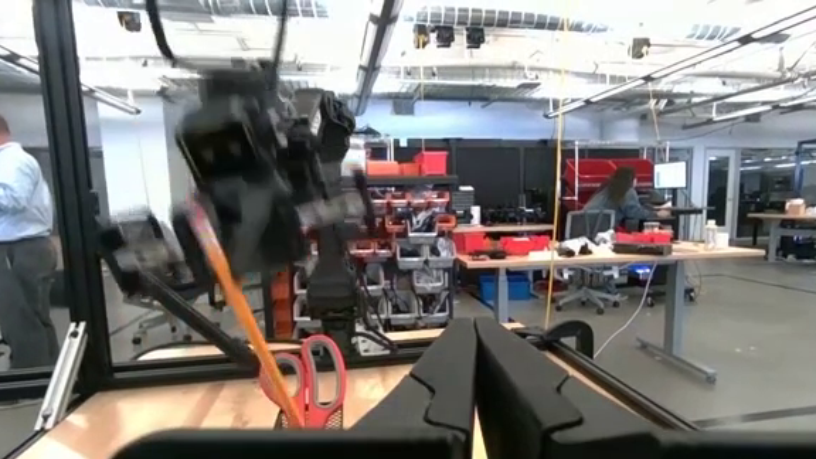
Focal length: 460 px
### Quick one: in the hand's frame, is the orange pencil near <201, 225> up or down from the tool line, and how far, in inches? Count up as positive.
-1.0

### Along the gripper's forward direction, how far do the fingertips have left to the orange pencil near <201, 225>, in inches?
6.9

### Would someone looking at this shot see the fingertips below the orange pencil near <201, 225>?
yes

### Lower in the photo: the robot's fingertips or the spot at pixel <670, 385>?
the spot at pixel <670, 385>

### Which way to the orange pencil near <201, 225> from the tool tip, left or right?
left

